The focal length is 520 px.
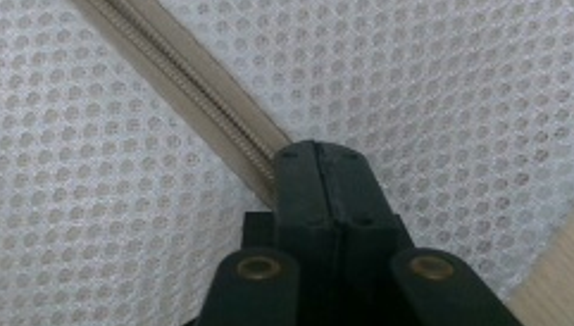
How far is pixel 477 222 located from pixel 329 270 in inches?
1.76

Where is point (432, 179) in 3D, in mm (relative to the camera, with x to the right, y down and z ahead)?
(30, 3, 107)

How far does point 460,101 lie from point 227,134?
58 mm

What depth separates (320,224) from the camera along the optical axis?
0.076 meters

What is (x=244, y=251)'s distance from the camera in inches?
2.89

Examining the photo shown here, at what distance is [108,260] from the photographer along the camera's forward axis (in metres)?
0.102

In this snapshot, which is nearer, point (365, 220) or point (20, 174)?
point (365, 220)

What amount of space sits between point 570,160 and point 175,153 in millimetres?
90

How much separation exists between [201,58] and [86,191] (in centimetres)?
3.6

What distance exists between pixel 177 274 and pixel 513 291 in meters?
0.074

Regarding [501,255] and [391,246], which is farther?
[501,255]

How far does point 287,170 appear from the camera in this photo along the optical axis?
3.57 inches

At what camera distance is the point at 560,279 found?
0.120 m

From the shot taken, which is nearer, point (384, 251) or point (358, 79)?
point (384, 251)

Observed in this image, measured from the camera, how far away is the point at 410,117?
12.0 cm

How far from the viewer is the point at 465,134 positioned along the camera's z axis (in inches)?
4.82

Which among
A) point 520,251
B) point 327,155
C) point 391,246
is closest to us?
point 391,246

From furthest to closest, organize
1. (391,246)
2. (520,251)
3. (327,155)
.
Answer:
(520,251) → (327,155) → (391,246)

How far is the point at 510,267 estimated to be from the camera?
4.70 inches

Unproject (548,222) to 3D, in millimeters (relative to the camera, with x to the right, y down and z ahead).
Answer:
(60, 14, 121)

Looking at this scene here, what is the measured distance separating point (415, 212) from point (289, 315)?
2.11 inches

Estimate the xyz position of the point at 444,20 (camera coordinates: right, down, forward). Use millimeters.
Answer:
(37, -34, 124)

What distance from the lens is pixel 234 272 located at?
68 mm
